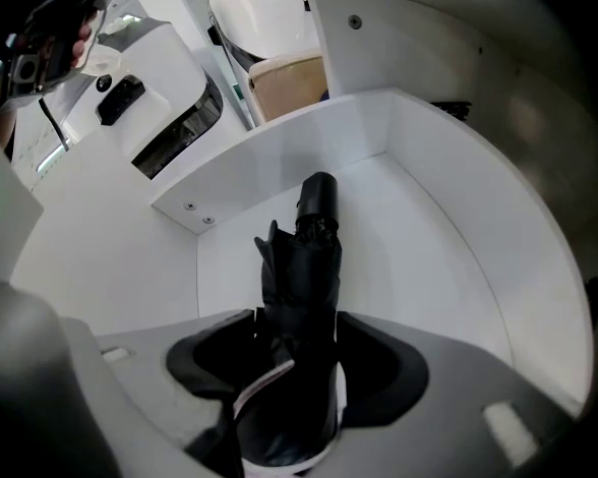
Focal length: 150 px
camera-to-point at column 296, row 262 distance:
0.096 m
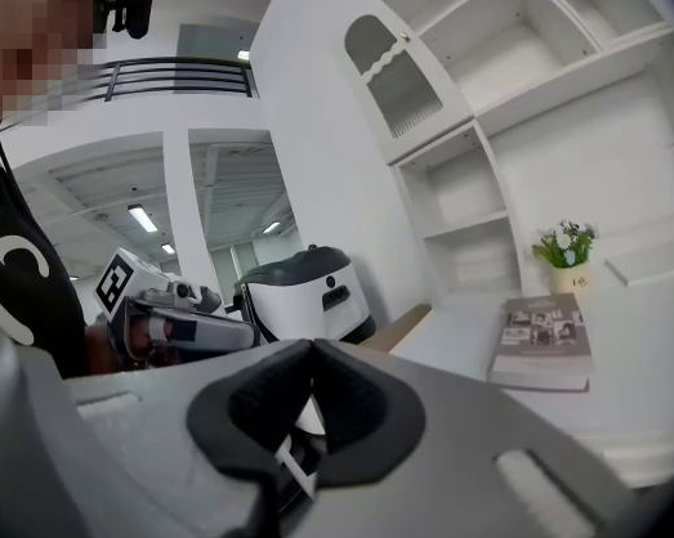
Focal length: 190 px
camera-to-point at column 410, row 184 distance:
0.611 m
